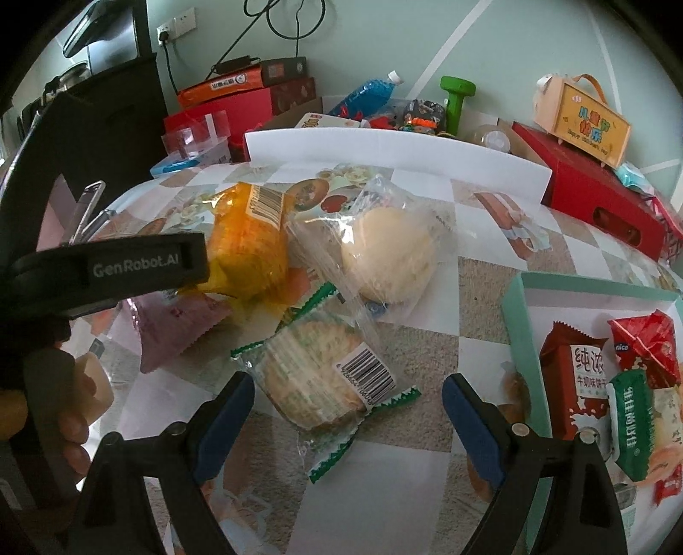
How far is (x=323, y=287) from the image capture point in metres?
0.14

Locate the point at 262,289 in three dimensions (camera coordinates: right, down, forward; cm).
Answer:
(-4.8, -0.7, 14.7)

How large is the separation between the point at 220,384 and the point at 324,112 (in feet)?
2.01

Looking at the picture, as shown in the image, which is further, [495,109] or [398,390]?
[495,109]

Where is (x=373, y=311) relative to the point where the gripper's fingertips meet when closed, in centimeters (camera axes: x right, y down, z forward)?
(1.5, -3.1, 1.8)

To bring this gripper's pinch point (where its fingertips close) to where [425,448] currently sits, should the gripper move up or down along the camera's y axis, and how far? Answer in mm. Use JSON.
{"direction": "down", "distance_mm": 31}

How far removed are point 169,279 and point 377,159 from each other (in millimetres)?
274

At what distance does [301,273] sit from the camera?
0.17 m

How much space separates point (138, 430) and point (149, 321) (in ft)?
0.22

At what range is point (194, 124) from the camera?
0.38 metres

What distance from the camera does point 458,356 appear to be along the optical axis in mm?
131

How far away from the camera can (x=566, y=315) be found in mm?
137

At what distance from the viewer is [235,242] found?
0.13 m

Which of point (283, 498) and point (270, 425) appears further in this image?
point (270, 425)

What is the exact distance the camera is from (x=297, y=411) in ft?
0.32

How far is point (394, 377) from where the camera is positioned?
0.11 meters

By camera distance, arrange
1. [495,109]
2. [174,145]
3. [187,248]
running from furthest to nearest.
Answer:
[495,109] → [174,145] → [187,248]

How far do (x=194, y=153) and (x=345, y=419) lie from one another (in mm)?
481

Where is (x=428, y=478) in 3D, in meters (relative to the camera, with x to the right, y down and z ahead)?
(0.037, 0.079, 0.094)

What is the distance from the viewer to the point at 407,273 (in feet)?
0.43

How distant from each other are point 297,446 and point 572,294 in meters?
0.20

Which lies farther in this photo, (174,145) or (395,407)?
(174,145)

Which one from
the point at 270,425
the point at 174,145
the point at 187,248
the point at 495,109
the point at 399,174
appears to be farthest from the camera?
the point at 495,109

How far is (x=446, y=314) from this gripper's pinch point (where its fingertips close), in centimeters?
6.8

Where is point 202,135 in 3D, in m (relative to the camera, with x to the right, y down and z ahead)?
(-0.277, -0.321, 0.377)

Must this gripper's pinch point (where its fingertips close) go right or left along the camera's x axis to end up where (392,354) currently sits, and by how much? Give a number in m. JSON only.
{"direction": "right", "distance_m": 0.023}

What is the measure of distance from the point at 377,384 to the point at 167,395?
117mm
